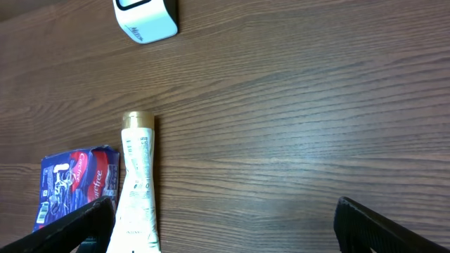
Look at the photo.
Question: If pixel rows were numbered from the bottom of the photo upward, which of the white scanner or the white tube would sit on a higher-numbered row?
Answer: the white scanner

Question: If this photo were turned upside down, which would then appear lower in it: the white tube or the white scanner?
Answer: the white scanner

Question: Coming at the purple pack from the side opposite the gripper: is that from the left or right in the image?
Answer: left

